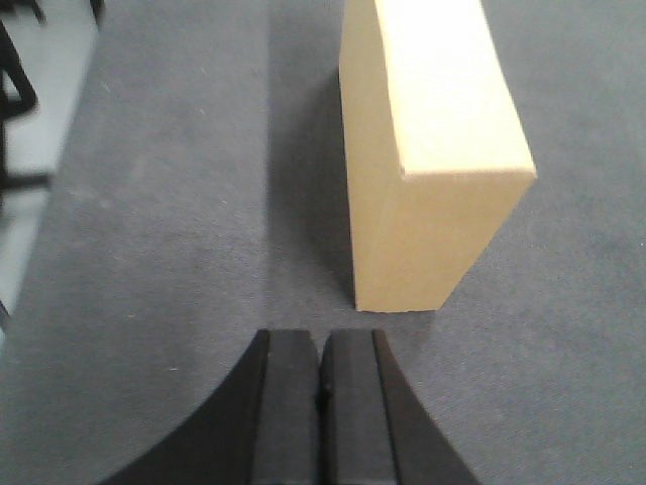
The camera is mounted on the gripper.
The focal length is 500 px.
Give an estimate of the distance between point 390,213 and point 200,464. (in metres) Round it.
0.17 m
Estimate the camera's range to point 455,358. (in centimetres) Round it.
32 cm
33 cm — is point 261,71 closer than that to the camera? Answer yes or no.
no
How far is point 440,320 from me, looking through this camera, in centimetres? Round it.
33 cm
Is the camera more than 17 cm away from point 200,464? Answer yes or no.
no
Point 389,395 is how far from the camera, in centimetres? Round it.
9 cm
